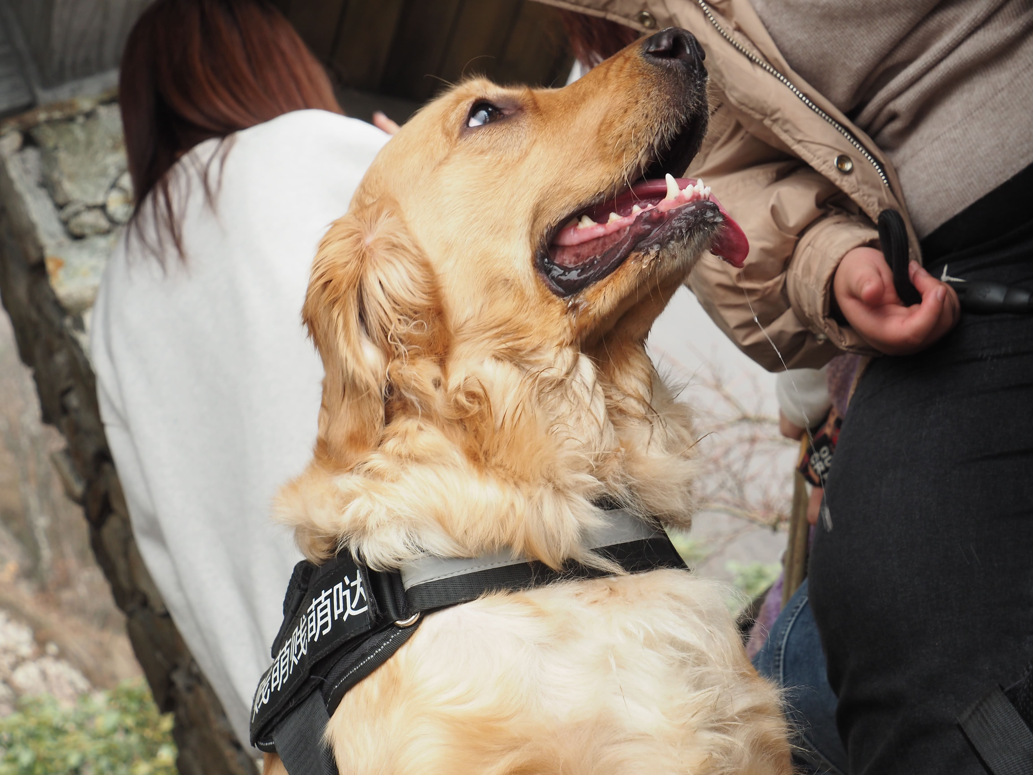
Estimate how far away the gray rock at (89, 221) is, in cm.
343.9
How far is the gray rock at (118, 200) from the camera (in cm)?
349.8
